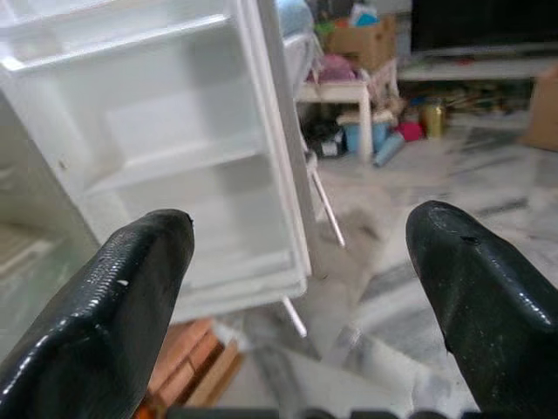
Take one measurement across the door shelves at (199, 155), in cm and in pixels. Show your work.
Real size ~ 29.5 cm
Edges: (99, 180), (262, 141)
Size in pixels = sqrt((262 - 99)**2 + (180 - 141)**2) = 168 px
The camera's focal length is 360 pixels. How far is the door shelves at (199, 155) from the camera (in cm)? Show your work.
Depth = focal length * real size / size in pixels = 360 * 29.5 / 168 = 63.2 cm
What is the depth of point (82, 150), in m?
0.609
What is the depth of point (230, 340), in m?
1.027
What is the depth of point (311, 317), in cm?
106.5
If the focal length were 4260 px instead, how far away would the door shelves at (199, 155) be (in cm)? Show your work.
Depth = focal length * real size / size in pixels = 4260 * 29.5 / 168 = 748.0 cm
